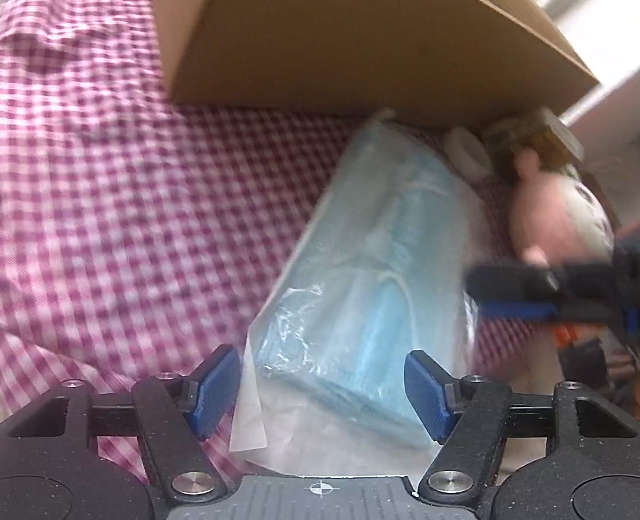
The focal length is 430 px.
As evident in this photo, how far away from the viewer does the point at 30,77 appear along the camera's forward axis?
16.1cm

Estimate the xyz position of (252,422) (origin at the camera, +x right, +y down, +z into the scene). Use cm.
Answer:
(-2.3, 5.5, 13.7)

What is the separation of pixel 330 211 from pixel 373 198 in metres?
0.03

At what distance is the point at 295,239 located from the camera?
20.2 cm

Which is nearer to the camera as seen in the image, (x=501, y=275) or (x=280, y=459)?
(x=280, y=459)

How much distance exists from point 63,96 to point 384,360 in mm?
188

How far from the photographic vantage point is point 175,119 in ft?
0.64

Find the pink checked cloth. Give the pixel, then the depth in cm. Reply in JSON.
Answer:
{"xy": [102, 199], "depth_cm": 16.0}

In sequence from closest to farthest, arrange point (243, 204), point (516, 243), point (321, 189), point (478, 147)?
point (243, 204) → point (321, 189) → point (516, 243) → point (478, 147)

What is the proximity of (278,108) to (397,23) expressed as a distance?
81 mm

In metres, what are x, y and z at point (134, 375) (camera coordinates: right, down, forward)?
(-0.065, 0.040, 0.138)

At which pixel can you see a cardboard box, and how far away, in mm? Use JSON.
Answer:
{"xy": [351, 21], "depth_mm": 181}

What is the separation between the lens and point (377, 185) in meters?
0.23

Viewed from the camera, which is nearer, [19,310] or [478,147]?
[19,310]

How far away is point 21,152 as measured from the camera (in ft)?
0.47

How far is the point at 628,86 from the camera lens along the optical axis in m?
0.83

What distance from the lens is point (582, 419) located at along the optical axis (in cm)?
7.8

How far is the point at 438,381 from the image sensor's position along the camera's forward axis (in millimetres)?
103

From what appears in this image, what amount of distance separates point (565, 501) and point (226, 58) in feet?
0.66
